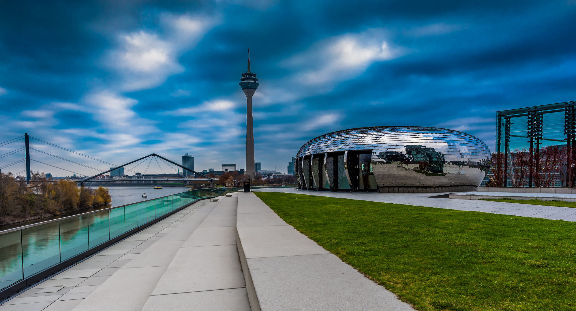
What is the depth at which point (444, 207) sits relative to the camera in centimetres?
1570

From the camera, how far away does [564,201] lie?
1739cm

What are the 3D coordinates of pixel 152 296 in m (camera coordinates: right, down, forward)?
(-2.17, 2.26, 4.44)

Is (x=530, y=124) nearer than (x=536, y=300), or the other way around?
(x=536, y=300)

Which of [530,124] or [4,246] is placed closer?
[4,246]

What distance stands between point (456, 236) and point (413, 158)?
2785 centimetres

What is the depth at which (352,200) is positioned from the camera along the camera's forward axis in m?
20.5

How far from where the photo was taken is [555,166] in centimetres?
3788

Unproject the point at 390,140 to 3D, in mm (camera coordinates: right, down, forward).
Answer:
(12687, -1866, 34094)

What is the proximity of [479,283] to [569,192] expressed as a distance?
31.2 meters

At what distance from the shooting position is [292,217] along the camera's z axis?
11188 mm

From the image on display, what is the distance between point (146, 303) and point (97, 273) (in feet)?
12.3

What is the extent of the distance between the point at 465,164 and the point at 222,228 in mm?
33296

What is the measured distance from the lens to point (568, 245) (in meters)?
5.93

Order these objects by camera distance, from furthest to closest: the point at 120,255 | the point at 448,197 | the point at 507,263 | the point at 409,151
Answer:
the point at 409,151
the point at 448,197
the point at 120,255
the point at 507,263

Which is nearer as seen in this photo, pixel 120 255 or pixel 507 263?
pixel 507 263

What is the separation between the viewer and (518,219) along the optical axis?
32.7 ft

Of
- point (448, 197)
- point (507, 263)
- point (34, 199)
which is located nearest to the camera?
point (507, 263)

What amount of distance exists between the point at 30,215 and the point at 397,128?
59.3m

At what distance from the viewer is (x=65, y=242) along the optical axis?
742cm

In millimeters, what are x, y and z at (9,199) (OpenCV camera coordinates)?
(-43741, 7010, 43531)

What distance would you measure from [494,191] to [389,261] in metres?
32.2

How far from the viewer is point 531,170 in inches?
1442
